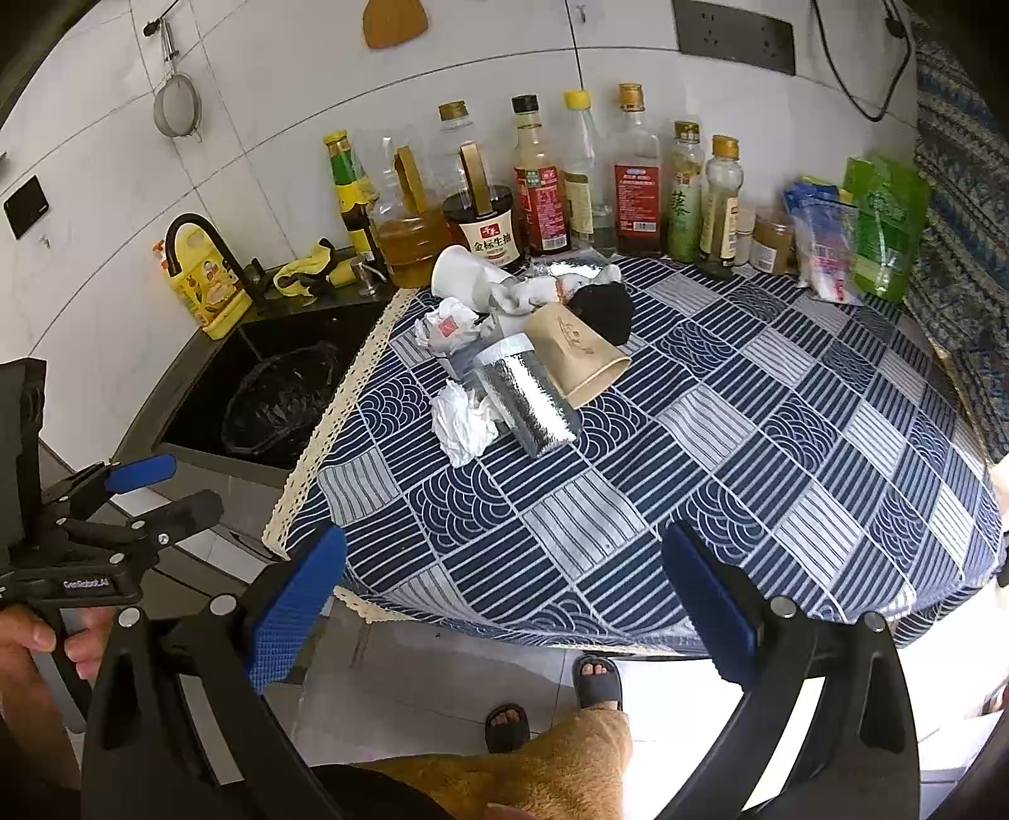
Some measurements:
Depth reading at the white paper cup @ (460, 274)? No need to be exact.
45 cm or so.

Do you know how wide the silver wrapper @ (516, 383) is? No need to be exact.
Maybe 5 cm.

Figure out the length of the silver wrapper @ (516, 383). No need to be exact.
It's 8 cm long.

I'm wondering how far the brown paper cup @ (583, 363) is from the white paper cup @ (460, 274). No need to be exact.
Roughly 22 cm in a straight line.

